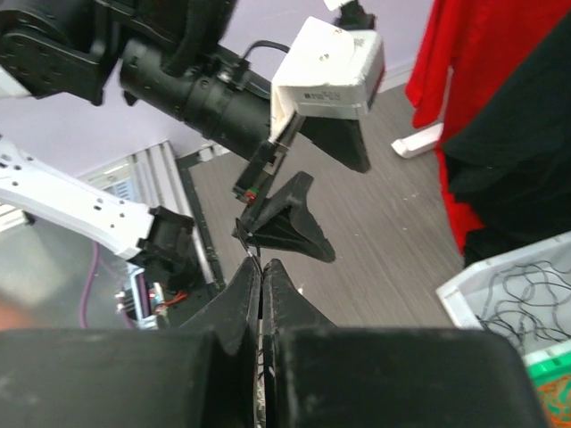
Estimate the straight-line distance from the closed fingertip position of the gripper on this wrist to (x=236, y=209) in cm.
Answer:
52.7

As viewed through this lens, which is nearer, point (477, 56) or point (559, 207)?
point (477, 56)

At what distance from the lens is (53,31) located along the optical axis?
0.708 ft

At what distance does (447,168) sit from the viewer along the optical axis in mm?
405

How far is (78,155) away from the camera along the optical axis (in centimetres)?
72.8

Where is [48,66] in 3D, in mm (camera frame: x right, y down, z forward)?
(-147, -91, 232)

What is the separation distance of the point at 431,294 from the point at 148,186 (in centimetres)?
52.2

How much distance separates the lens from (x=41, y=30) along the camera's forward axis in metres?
0.218

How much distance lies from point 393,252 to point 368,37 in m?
0.433

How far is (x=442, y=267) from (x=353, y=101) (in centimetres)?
43.4

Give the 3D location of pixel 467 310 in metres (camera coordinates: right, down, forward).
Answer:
(0.223, 0.119, 0.481)

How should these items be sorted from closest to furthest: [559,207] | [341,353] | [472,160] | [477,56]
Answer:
[341,353] < [472,160] < [477,56] < [559,207]

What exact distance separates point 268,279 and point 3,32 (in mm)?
231

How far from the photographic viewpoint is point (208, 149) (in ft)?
2.556

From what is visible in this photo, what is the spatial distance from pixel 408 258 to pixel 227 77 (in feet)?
1.379

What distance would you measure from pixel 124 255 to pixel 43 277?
279 millimetres

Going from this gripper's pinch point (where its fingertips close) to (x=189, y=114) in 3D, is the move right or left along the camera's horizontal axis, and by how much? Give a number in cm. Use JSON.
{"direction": "left", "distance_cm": 5.5}

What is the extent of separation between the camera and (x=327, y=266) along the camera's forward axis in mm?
585

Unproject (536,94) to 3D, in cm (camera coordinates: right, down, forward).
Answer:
(19.1, -9.1, 30.0)

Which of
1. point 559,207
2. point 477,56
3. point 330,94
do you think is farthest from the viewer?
point 559,207

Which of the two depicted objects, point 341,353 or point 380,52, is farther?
point 380,52

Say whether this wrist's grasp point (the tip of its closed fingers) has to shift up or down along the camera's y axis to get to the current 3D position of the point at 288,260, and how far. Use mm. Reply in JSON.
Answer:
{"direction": "down", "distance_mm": 53}

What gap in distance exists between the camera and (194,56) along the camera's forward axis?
0.233 m

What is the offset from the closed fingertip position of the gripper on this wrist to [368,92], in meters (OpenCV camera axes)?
(0.051, -0.080, 0.046)

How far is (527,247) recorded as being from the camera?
0.478 m

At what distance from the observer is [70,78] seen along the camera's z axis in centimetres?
23.7

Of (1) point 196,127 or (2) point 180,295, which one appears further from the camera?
(2) point 180,295
